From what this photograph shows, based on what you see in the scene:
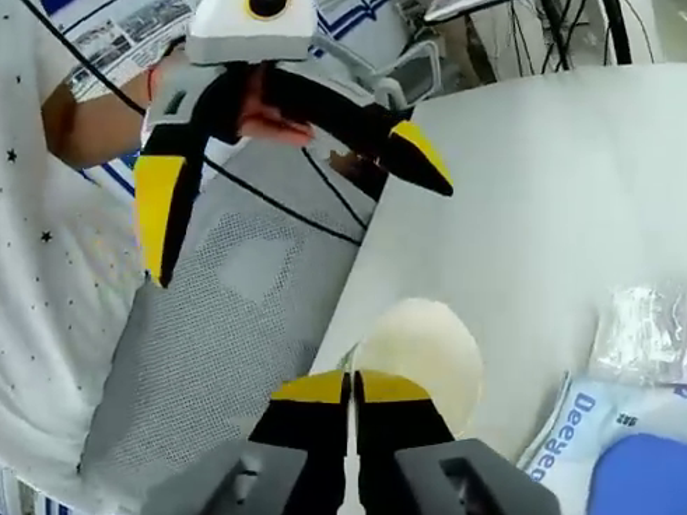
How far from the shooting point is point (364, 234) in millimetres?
344

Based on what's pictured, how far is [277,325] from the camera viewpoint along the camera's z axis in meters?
0.291

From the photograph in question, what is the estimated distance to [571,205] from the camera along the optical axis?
19.3 cm

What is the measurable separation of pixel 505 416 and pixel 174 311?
28.5 cm

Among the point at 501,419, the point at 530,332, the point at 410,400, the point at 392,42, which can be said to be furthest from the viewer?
the point at 392,42

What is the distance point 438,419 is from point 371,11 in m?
3.507

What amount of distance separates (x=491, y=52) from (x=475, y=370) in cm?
175.8

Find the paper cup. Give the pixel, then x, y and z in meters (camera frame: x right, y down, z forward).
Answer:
(421, 349), at (0.038, 0.045, 0.137)

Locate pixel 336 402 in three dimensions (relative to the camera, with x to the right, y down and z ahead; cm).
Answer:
(-0.2, 4.5, 8.5)

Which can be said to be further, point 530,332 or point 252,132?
point 252,132

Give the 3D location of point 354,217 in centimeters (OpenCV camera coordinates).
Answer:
(1.3, -4.6, 33.6)

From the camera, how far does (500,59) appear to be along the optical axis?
1.197 metres

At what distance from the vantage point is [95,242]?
7.67 inches

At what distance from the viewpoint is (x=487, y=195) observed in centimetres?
25.6

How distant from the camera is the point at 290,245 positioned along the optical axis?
30.5cm

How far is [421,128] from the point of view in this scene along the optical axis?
38.8cm

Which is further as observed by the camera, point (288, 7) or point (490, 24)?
point (490, 24)

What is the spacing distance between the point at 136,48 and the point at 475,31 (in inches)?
74.79
